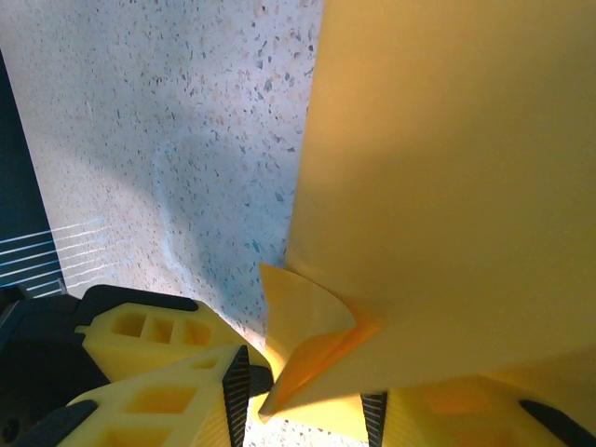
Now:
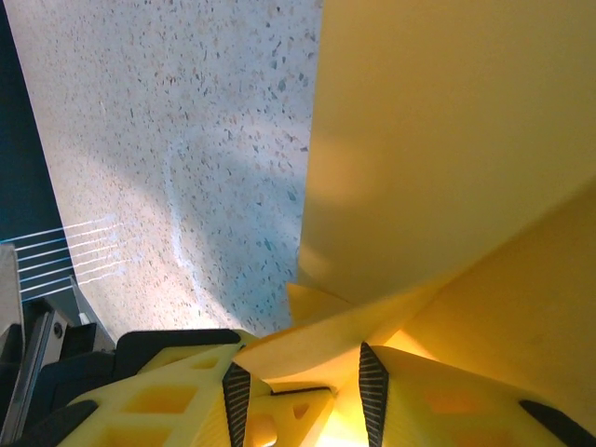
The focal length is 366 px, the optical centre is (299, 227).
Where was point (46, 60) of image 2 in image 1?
[30, 60]
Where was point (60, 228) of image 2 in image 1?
[48, 231]
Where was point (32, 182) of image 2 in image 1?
[18, 184]
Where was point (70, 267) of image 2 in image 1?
[58, 270]
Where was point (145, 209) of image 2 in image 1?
[133, 211]
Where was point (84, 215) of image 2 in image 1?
[71, 217]
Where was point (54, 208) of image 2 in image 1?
[41, 210]
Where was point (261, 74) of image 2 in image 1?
[247, 73]
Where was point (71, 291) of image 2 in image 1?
[59, 293]
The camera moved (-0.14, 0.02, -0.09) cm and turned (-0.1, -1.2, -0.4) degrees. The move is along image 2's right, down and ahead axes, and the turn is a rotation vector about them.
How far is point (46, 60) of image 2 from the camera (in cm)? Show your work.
Same point in image 1: (30, 60)
Lens distortion: small
Corrected for the turn = (30, 60) rotated by (0.1, 1.2, 0.4) degrees = (43, 60)
Parallax in x = 43 − 46 = -3 px, too small to triangulate
Estimated depth ≈ 35.9 cm
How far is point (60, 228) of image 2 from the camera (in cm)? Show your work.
Same point in image 1: (48, 231)
Lens distortion: small
Corrected for the turn = (48, 231) rotated by (0.1, 1.2, 0.4) degrees = (59, 229)
Parallax in x = 59 − 60 = -1 px, too small to triangulate
Estimated depth ≈ 59.9 cm
